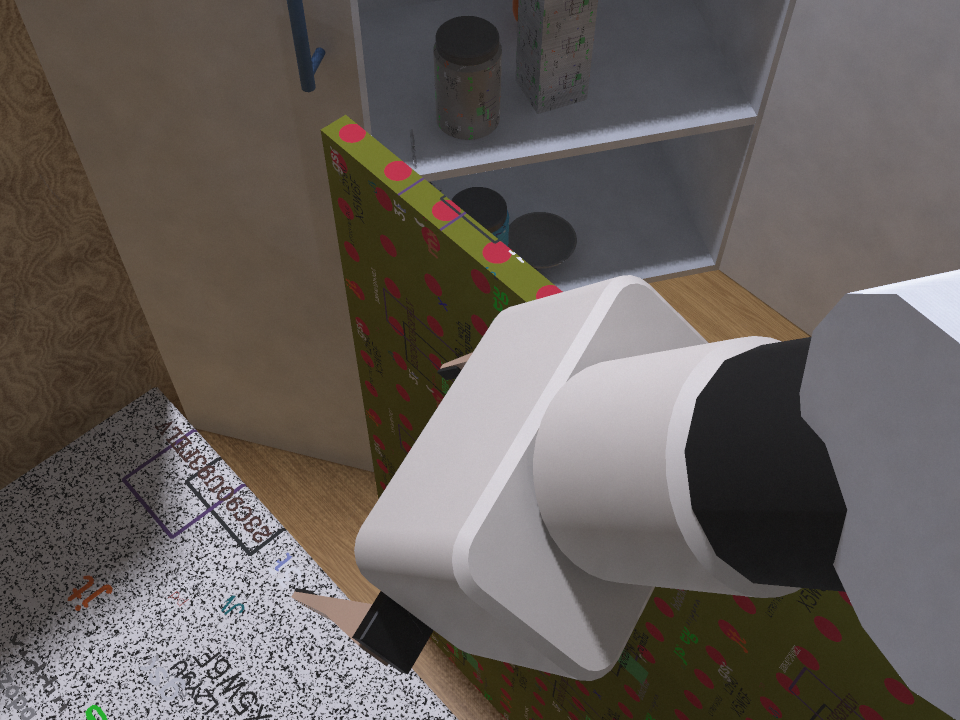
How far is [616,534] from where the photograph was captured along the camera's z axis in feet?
0.775

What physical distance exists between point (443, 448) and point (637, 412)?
0.252ft

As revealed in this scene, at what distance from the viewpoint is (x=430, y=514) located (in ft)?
0.889

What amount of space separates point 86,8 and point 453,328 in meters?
0.427

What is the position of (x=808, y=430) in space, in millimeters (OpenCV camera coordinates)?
(57, 12, 190)

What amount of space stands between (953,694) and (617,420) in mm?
91

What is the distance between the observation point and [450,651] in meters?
1.234

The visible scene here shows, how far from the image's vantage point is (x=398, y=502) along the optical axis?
0.291 metres

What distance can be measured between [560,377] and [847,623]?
34.1 cm

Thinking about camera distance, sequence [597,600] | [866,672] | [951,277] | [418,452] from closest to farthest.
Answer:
1. [951,277]
2. [597,600]
3. [418,452]
4. [866,672]

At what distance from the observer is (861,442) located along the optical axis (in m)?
0.173

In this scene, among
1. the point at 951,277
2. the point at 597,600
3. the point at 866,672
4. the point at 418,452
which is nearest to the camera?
the point at 951,277

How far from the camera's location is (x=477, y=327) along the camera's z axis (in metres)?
0.673

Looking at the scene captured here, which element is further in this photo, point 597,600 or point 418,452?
point 418,452

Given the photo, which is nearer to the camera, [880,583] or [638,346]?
[880,583]

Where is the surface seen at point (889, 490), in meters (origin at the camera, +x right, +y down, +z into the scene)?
(0.063, 0.020, 0.167)

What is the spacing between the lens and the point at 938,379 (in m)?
0.148

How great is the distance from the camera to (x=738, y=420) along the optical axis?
0.206 meters

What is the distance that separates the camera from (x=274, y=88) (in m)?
0.885

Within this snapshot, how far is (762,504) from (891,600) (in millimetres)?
31

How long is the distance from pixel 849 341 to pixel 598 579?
11.7 centimetres

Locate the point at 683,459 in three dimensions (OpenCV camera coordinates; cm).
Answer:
(4.0, 2.0, 21.7)

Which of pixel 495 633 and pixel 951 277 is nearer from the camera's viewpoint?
pixel 951 277
